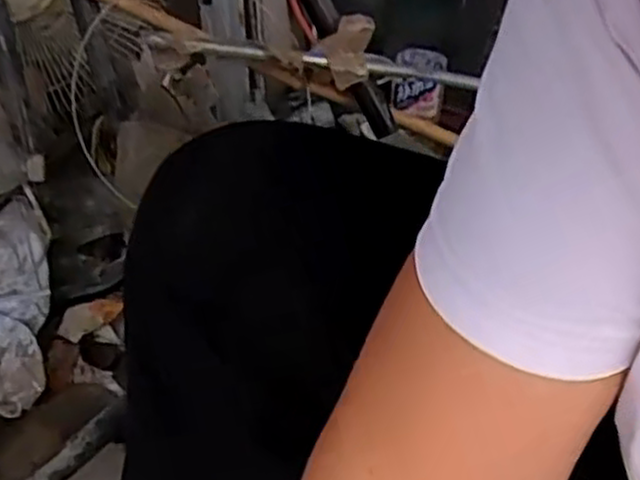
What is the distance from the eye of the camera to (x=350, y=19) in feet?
2.915

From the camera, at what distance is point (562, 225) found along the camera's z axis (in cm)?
22.2

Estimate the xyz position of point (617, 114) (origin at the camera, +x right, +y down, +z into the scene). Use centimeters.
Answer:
(7.6, -3.2, 20.6)

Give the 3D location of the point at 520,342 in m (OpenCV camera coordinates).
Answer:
(0.059, 0.030, 0.233)

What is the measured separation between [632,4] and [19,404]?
0.795m

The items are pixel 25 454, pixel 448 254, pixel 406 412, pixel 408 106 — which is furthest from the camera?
pixel 408 106

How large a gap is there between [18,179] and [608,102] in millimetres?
834

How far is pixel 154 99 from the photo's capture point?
3.624 ft

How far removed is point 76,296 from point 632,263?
86.9cm

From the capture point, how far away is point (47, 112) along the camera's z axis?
106.6 centimetres

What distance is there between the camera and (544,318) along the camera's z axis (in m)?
0.228

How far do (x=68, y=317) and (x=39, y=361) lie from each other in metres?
0.123

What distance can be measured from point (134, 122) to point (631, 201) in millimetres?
781

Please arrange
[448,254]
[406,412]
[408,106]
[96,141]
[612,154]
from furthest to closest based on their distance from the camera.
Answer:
[408,106]
[96,141]
[406,412]
[448,254]
[612,154]

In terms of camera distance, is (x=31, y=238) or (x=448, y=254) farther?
(x=31, y=238)

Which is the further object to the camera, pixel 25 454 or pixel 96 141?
pixel 96 141

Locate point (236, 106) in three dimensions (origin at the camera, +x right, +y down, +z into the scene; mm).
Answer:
(-143, -228, 1339)

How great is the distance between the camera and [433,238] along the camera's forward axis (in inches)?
10.35

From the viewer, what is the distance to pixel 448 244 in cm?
25.5

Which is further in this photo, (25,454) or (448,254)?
(25,454)

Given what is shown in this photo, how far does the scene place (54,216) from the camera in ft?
3.184

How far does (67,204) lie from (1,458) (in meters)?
0.381

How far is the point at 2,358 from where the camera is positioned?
861 millimetres
